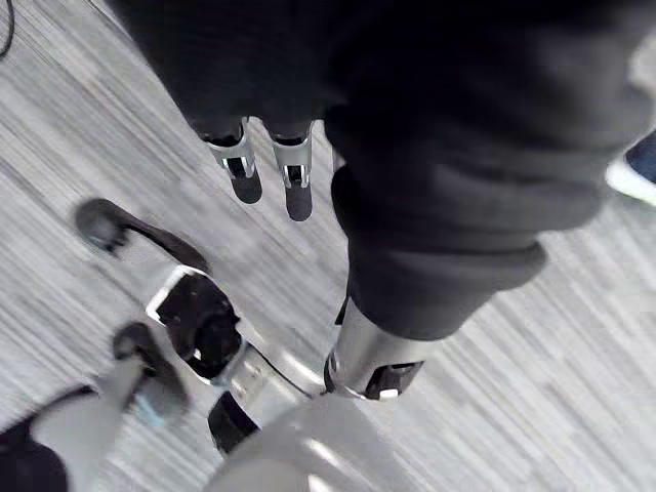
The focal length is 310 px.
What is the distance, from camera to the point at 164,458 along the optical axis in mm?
530

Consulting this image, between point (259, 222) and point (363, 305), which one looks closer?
point (363, 305)

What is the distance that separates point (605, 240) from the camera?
0.647 metres

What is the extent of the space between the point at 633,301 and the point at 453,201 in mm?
872

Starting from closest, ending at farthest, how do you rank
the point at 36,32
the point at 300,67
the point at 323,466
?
the point at 300,67
the point at 323,466
the point at 36,32

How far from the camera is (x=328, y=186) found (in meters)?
0.559

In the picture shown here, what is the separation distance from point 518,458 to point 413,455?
0.227 metres

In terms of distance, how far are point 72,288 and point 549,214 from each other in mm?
643

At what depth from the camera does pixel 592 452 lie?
666 millimetres

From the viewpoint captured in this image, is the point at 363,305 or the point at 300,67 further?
the point at 363,305

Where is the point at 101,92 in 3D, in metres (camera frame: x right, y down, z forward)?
(-0.371, -0.265, 0.491)

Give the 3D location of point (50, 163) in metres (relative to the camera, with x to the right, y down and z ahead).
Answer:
(-0.446, -0.151, 0.484)

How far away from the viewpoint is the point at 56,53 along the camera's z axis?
0.478 meters

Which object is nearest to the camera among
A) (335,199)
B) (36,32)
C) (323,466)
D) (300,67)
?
(300,67)

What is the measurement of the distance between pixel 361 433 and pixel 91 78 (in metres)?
0.634

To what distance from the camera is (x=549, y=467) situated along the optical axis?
2.133ft

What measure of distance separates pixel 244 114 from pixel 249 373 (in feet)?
0.857

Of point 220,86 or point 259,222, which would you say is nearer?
point 220,86

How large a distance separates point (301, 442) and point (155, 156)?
499 millimetres

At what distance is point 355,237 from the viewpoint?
7.3cm

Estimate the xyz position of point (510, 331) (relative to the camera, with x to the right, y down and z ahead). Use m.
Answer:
(0.348, 0.143, 0.623)

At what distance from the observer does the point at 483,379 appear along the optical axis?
620mm

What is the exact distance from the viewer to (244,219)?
21.16 inches
